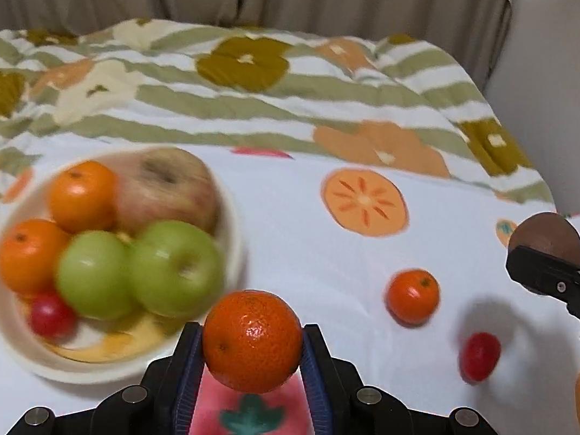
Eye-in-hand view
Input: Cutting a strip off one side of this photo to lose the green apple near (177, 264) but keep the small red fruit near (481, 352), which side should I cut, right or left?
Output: left
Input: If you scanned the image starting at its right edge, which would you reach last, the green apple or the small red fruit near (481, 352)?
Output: the green apple
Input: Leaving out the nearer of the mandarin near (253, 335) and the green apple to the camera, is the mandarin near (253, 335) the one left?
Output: no
